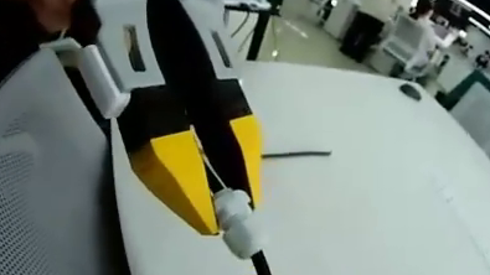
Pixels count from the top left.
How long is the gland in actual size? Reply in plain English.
That's around 30 mm.
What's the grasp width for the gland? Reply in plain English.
About 18 mm, judging by the image.
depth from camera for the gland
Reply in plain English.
It's 106 mm away.
